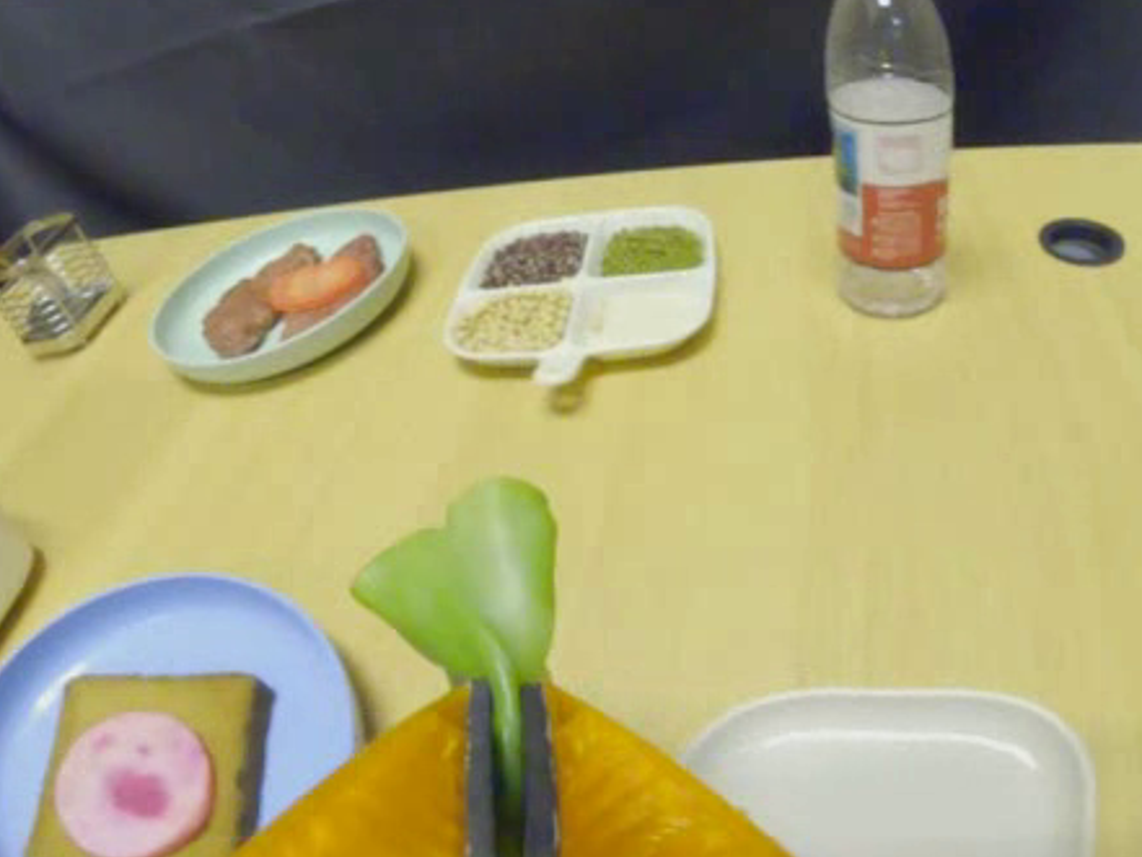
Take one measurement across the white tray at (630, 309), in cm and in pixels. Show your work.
True size ≈ 16.3 cm
Opposite edges: (449, 311), (717, 285)
Size in pixels = √((717 − 449)² + (311 − 285)²) = 269 px
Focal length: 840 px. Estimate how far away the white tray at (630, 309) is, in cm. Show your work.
Depth = focal length × true size / size in pixels = 840 × 16.3 / 269 = 50.9 cm
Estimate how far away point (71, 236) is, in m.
0.644
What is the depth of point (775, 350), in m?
0.436
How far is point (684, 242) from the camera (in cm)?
52.4
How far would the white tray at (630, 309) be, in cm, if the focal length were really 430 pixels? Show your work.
Depth = focal length × true size / size in pixels = 430 × 16.3 / 269 = 26.1 cm
